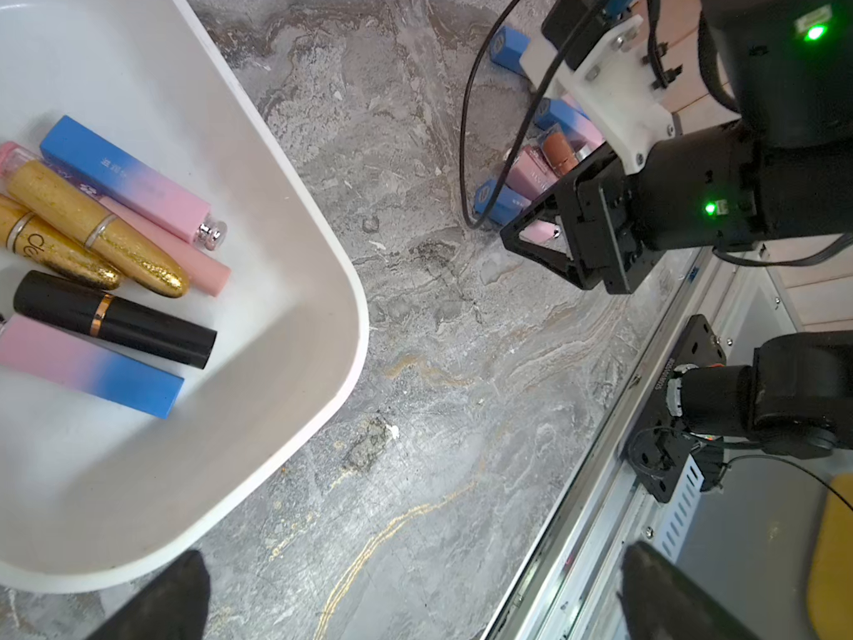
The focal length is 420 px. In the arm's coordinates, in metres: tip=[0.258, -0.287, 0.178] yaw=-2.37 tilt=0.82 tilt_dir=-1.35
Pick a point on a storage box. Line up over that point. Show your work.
Storage box: pixel (339, 303)
Spot straight below the gripper: (272, 474)
Error right in the picture ~ 0.017 m
Error up in the picture ~ 0.083 m
Picture right, in the arm's axes = (cos(yaw), sin(yaw)) = (cos(-2.37), sin(-2.37)) = (-0.717, -0.697)
Picture up, in the arm's axes = (-sin(yaw), cos(yaw)) = (0.697, -0.717)
Move = error right * picture right + error up * picture up = 0.017 * (-0.717, -0.697) + 0.083 * (0.697, -0.717) = (0.046, -0.071) m
Goal = tip + move = (0.258, -0.287) + (0.046, -0.071) = (0.304, -0.358) m
Distance to move = sqrt(0.046**2 + (-0.071)**2) = 0.085 m
Already lined up (within 0.02 m)? 0.085 >= 0.02, so no
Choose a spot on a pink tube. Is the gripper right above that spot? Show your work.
Pink tube: pixel (202, 268)
Spot straight below the gripper: (272, 474)
Error right in the picture ~ -0.045 m
Error up in the picture ~ 0.100 m
Picture right, in the arm's axes = (cos(yaw), sin(yaw)) = (cos(-2.37), sin(-2.37)) = (-0.717, -0.697)
Picture up, in the arm's axes = (-sin(yaw), cos(yaw)) = (0.697, -0.717)
Move = error right * picture right + error up * picture up = -0.045 * (-0.717, -0.697) + 0.100 * (0.697, -0.717) = (0.102, -0.040) m
Goal = tip + move = (0.258, -0.287) + (0.102, -0.040) = (0.360, -0.327) m
Distance to move = sqrt(0.102**2 + (-0.040)**2) = 0.110 m
Lined up (within 0.02 m)? 0.110 >= 0.02, so no
